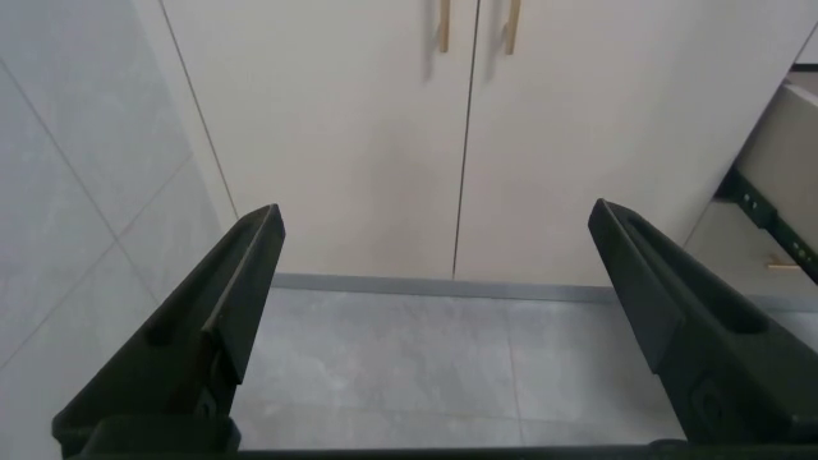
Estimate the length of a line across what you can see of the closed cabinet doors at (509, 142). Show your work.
Physical span ≈ 81.3 cm
Edges: (212, 142), (743, 142)
Span in pixels = 743 − 212 = 531 px
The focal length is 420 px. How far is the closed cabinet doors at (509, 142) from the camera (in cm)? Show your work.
Depth = focal length × physical span / span in pixels = 420 × 81.3 / 531 = 64.3 cm
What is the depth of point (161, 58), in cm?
58.9
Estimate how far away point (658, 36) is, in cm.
52.3
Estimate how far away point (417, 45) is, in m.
0.554
